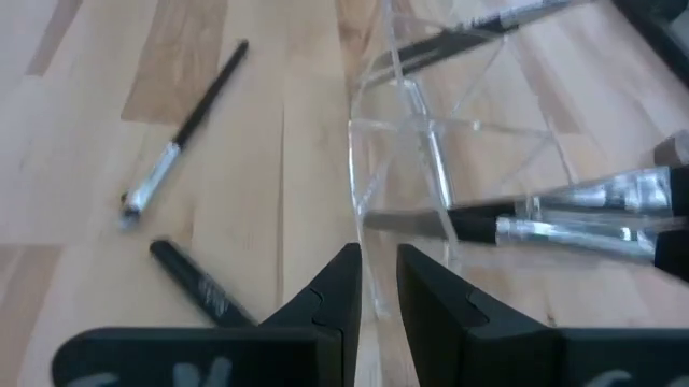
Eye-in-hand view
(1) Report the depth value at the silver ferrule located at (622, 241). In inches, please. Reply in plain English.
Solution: Relative to the camera, the silver ferrule located at (622, 241) sits at a depth of 4.1 in.
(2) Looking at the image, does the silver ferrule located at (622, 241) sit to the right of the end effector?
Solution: yes
